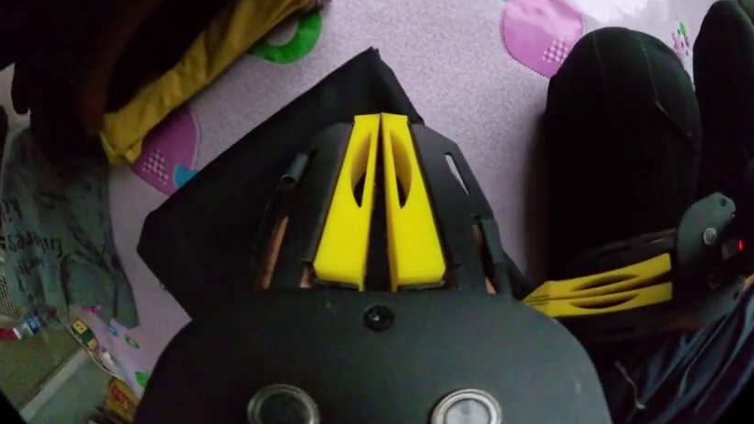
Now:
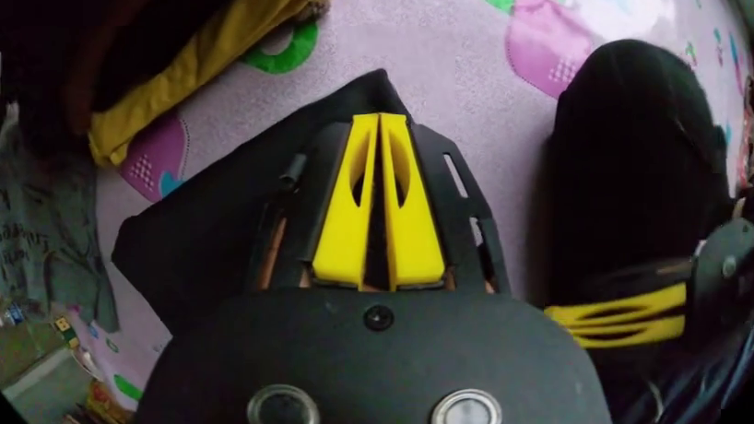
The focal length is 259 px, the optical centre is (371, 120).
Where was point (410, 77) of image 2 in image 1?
[411, 62]
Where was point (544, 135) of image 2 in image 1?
[538, 112]
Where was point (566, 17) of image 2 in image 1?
[558, 1]
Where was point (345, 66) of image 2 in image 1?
[348, 54]
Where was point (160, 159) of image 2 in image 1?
[173, 152]
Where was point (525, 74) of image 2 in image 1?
[520, 56]
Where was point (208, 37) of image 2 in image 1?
[217, 33]
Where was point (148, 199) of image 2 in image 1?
[163, 192]
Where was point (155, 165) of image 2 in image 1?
[168, 159]
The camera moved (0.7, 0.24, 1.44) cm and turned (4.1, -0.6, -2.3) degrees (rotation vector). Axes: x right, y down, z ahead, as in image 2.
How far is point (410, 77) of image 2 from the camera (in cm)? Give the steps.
In image 1: (411, 62)
Lens distortion: small
Without the rotation = (411, 62) rotated by (-4.1, 0.6, 2.3) degrees = (415, 83)
Shift in y = 83 - 77 = 6 px, too small to triangulate
Estimated depth: about 21.7 cm
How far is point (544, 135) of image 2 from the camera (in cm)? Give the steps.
In image 1: (538, 112)
Lens distortion: too large to triangulate
Estimated depth: about 21.9 cm
